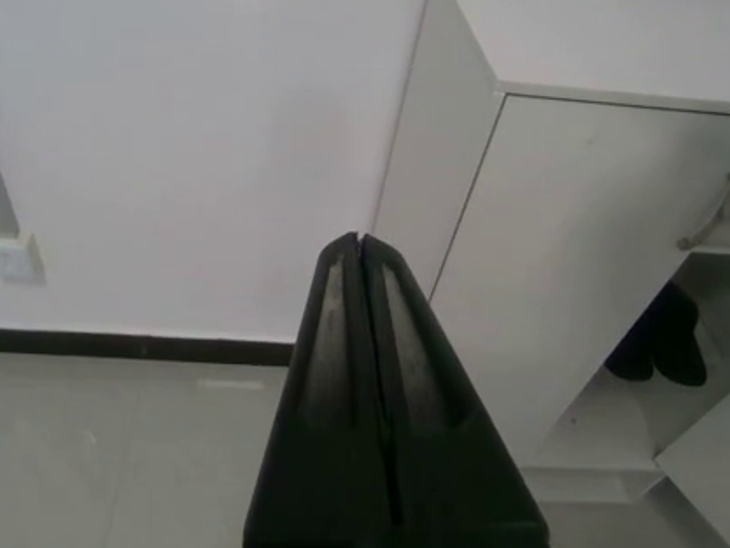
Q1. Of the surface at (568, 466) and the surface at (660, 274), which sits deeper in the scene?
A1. the surface at (568, 466)

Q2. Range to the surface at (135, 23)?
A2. 61.7 centimetres

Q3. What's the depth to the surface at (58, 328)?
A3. 96.6 centimetres

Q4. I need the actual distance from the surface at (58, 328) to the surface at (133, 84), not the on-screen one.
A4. 51.3 centimetres

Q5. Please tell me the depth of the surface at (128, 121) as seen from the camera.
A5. 69.8 centimetres

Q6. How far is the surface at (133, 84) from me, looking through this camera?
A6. 66.5 centimetres

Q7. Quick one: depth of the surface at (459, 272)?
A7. 53.4 centimetres

